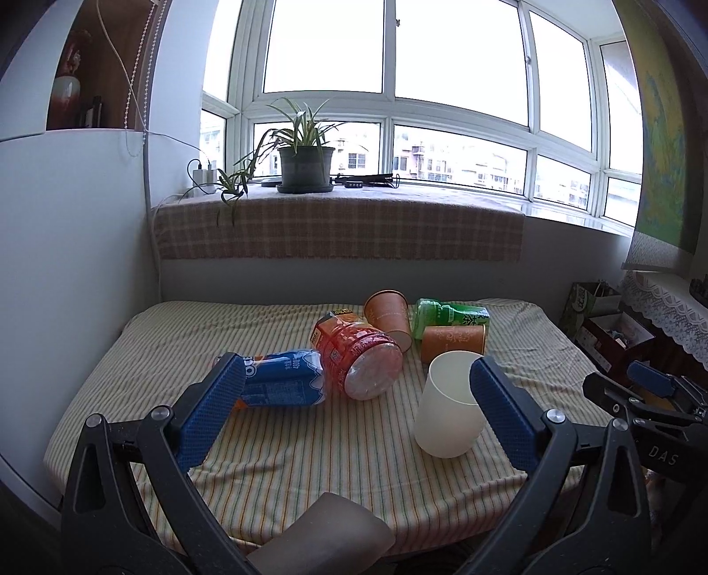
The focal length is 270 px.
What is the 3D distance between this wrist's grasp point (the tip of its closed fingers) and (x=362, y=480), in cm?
16.6

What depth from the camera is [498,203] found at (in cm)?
66.8

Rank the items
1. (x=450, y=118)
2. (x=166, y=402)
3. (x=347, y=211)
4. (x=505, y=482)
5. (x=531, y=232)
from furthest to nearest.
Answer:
1. (x=450, y=118)
2. (x=531, y=232)
3. (x=347, y=211)
4. (x=166, y=402)
5. (x=505, y=482)

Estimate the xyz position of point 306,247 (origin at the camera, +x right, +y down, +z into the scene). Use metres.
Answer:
(-0.103, -0.068, 0.573)

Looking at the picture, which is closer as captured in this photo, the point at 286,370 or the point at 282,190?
the point at 286,370

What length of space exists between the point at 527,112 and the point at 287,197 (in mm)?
1554

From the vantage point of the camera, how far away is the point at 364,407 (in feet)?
0.951

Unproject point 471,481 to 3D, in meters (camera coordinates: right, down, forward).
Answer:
(0.111, 0.194, 0.190)

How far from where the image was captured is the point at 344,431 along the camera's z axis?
25.6 centimetres

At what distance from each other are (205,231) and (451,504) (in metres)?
0.635

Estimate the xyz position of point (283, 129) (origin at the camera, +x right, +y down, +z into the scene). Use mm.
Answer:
(-164, -343, 540)

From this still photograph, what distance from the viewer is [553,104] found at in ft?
3.580

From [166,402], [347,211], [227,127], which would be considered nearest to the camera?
[166,402]

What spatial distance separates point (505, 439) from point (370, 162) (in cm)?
133.8

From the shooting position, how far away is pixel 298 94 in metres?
1.054

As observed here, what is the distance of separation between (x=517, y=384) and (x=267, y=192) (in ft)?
2.152

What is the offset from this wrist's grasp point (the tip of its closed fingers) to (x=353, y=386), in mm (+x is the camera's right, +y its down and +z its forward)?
(-1, 79, 145)

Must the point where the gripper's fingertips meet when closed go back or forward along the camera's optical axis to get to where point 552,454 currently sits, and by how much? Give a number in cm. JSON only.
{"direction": "back", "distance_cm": 8.6}

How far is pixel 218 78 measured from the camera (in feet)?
2.723

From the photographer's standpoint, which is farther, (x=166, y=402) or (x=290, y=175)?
(x=290, y=175)

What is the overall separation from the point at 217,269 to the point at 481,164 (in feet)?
4.460

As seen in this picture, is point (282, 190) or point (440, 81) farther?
point (440, 81)

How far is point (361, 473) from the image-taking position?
209mm

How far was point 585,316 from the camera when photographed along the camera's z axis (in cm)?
61.1

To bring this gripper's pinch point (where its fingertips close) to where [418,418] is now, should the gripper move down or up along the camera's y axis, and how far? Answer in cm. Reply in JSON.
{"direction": "down", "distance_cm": 9.9}

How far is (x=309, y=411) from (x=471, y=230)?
0.515 m

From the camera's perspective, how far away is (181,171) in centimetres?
61.5
